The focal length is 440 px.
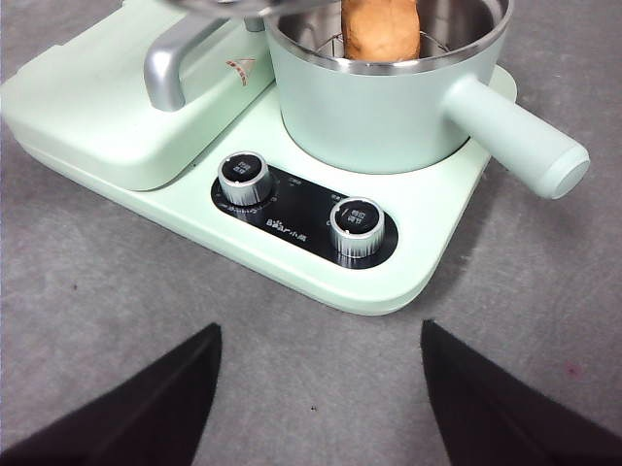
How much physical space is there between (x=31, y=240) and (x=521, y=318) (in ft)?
1.25

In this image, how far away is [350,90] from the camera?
0.25 meters

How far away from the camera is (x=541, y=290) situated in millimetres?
307

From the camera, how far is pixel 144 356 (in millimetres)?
295

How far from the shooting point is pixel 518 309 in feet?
0.98

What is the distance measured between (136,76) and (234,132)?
83 mm

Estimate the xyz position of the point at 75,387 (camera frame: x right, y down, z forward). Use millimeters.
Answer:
(-158, 102, 285)

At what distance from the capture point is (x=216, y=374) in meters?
0.12

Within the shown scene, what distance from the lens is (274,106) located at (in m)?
0.36

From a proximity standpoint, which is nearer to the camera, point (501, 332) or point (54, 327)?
point (501, 332)

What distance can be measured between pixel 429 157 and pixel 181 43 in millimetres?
182

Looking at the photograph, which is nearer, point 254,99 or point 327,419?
point 327,419

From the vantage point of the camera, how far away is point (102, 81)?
33.2cm

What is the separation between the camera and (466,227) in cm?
34.3

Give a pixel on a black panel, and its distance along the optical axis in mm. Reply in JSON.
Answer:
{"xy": [302, 215], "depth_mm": 288}

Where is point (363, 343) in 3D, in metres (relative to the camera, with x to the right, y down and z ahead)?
(0.030, 0.075, 0.292)

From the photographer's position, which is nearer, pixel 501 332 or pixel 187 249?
pixel 501 332

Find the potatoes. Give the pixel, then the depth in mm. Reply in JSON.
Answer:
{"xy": [381, 27], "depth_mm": 276}

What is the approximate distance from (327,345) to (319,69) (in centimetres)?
17.4
